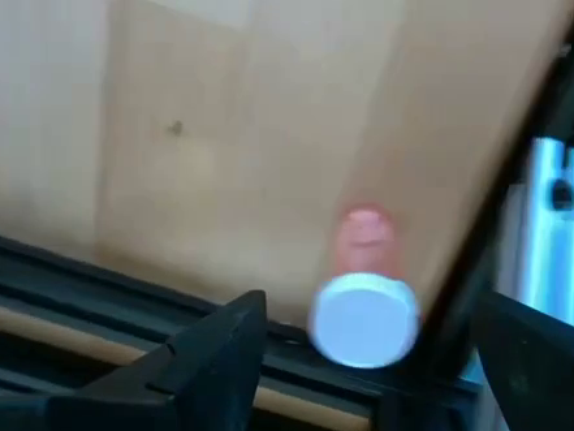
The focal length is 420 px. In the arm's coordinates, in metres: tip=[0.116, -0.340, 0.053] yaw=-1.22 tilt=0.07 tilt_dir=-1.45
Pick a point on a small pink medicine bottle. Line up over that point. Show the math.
Small pink medicine bottle: at (363, 327)
Where the gripper would land: (364, 312)
Gap right in the image ≈ -0.001 m
Gap up in the image ≈ -0.003 m
Image right, in the arm's axes = (cos(yaw), sin(yaw)) = (cos(-1.22), sin(-1.22)) = (0.344, -0.939)
Image up, in the arm's axes = (-sin(yaw), cos(yaw)) = (0.939, 0.344)
Move = gap right * image right + gap up * image up = -0.001 * (0.344, -0.939) + (-0.003) * (0.939, 0.344) = (-0.003, 0.000) m
New position = tip + move = (0.116, -0.340) + (-0.003, 0.000) = (0.113, -0.340) m
Distance to move = sqrt((-0.003)^2 + 0.000^2) = 0.003 m
Lined up before the move (within 0.02 m)? 0.003 < 0.02, so yes
